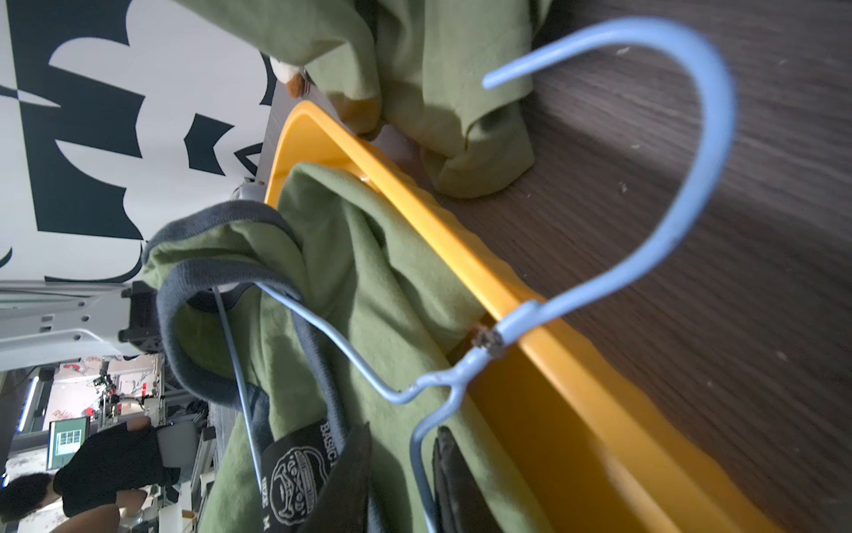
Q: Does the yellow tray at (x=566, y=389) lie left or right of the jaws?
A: Pretty sure it's right.
